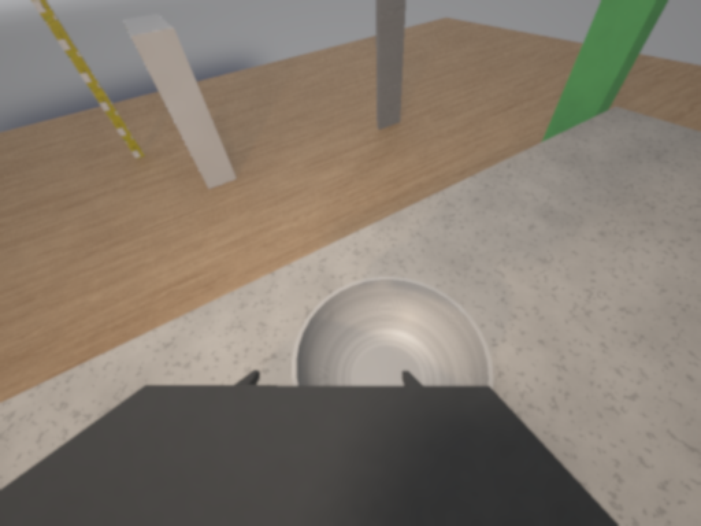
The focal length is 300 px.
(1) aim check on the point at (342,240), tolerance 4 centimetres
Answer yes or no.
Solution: no
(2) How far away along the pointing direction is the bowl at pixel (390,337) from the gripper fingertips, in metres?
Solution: Depth-wise, along the approach, the bowl at pixel (390,337) lies in front of the fingers by 0.103 metres.
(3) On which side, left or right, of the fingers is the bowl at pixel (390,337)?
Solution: To grasp the bowl at pixel (390,337), the jaws have to slide right.
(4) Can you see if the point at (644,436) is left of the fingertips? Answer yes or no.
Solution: no
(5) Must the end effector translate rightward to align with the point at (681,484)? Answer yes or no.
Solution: yes
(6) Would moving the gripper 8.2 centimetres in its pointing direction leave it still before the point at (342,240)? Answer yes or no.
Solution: yes
